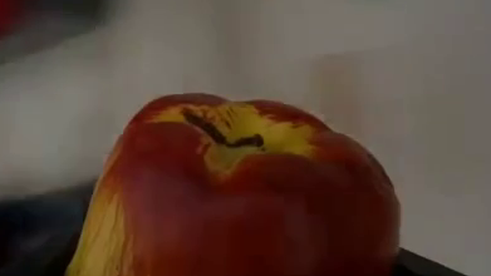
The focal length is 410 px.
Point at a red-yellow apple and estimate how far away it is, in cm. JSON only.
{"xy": [229, 255], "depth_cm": 6.5}
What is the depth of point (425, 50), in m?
0.188
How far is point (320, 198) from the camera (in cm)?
7.1
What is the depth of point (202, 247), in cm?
6.5
